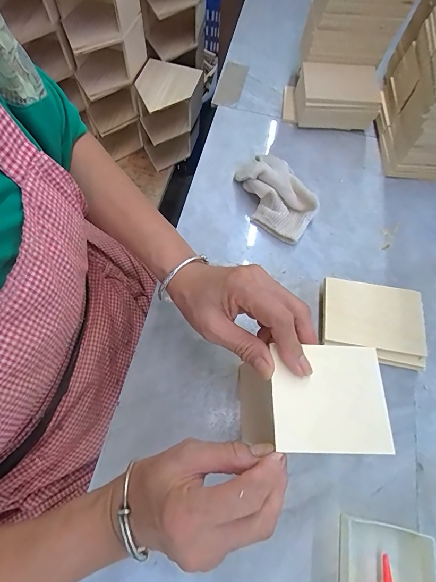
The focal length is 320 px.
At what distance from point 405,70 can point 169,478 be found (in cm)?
57.2

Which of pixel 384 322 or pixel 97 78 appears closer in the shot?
pixel 384 322

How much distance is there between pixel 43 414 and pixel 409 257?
1.518 ft

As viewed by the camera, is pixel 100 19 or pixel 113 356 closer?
pixel 113 356

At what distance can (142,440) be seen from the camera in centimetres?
31.4

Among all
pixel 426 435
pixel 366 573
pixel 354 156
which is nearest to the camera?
pixel 366 573

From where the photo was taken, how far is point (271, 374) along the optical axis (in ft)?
0.780

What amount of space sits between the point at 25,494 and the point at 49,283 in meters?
0.224

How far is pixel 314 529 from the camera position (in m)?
0.305

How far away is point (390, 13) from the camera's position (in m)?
0.422

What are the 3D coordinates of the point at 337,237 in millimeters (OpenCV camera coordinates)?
(158, -72, 431)

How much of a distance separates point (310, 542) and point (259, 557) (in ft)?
0.160

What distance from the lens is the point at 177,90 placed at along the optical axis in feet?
2.000

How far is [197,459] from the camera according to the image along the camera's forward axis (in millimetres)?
219

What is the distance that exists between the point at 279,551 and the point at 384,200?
440 mm

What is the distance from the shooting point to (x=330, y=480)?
31.7 cm

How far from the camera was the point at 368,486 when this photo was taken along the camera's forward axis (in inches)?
12.54

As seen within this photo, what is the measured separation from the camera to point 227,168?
46.1cm

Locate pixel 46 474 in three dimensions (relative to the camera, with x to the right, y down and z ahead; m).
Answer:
(-0.169, 0.180, 0.314)

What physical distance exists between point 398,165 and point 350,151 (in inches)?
2.84

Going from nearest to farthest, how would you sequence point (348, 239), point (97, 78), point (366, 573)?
point (366, 573)
point (348, 239)
point (97, 78)

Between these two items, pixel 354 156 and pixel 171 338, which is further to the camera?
pixel 354 156

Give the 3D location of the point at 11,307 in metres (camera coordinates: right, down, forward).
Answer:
(-0.134, 0.011, 0.201)
